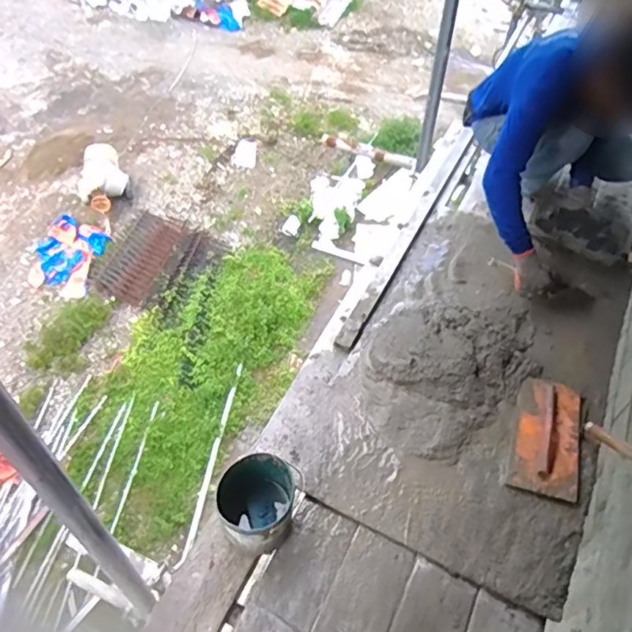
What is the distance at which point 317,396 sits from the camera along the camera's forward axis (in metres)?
1.589

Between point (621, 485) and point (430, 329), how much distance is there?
0.955 metres

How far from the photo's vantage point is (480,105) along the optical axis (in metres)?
1.944

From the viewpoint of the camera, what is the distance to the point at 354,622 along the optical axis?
1.229 meters

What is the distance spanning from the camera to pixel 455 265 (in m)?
1.917

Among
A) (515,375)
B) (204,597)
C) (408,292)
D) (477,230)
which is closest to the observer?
(204,597)

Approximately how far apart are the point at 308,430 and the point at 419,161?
131.7 cm

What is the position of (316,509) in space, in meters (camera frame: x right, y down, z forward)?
(0.001, 0.484, 1.386)

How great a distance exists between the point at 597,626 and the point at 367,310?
1151 mm

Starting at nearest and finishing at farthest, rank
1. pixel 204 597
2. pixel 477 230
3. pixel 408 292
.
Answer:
1. pixel 204 597
2. pixel 408 292
3. pixel 477 230

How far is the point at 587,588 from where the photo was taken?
192.1cm

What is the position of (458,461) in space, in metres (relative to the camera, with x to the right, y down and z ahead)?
(0.372, 0.379, 1.448)

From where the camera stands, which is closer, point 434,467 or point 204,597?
point 204,597

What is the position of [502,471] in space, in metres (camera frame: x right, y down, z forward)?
(0.479, 0.400, 1.426)

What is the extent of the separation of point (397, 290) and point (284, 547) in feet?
2.882

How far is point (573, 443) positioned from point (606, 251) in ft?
2.281

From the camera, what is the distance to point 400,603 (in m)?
1.253

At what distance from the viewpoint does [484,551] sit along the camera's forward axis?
130.2cm

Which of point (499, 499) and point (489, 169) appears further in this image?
point (489, 169)

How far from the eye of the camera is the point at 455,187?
2.220m

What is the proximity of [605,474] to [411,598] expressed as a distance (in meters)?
1.268

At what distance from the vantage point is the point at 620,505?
6.088ft

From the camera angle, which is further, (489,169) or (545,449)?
(489,169)
